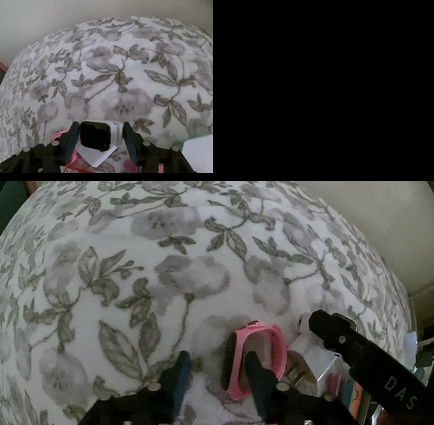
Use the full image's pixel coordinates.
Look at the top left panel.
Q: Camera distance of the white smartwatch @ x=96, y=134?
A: ~9.3 cm
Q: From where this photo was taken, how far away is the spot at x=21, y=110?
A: ~20.6 cm
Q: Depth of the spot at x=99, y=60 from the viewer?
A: ~19.4 cm
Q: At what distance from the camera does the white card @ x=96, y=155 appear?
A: ~9.7 cm
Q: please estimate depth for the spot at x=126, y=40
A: ~20.7 cm
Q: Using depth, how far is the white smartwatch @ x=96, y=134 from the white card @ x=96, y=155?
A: ~3.2 cm
